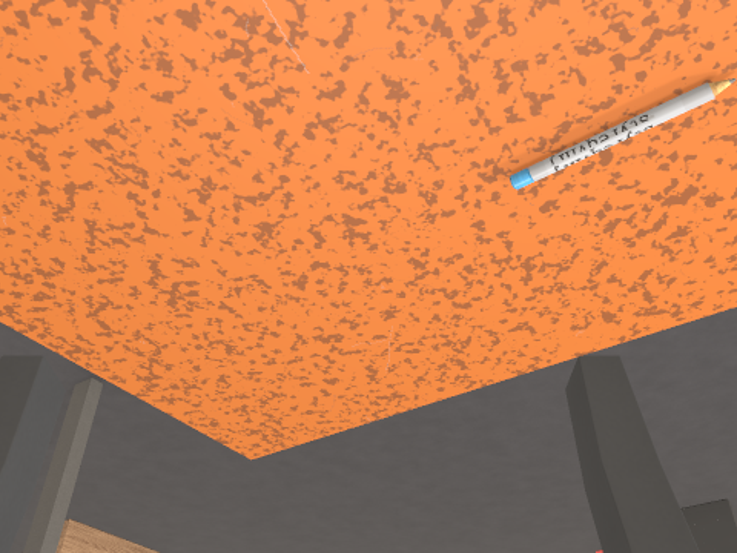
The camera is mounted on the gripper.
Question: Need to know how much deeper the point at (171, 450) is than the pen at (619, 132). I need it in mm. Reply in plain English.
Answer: Measured from the camera, the point at (171, 450) sits behind the pen at (619, 132) by 1693 millimeters.

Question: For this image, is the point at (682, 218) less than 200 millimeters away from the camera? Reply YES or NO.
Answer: NO.

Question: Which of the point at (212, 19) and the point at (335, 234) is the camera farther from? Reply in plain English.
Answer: From the camera's viewpoint, the farther of the point at (212, 19) and the point at (335, 234) is the point at (335, 234).

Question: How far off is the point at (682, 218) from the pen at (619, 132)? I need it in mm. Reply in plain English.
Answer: The 3D distance between the pen at (619, 132) and the point at (682, 218) comes to 82 millimeters.

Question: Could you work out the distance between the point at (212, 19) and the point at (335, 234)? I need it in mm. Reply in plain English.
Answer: Measured point to point, the point at (212, 19) and the point at (335, 234) are 135 millimeters apart.

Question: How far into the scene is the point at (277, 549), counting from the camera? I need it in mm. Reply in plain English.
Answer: In this image, the depth of the point at (277, 549) is roughly 2641 millimeters.

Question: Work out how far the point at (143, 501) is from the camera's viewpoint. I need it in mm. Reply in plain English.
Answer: Judging by eye, the point at (143, 501) is 2298 millimeters from the camera.

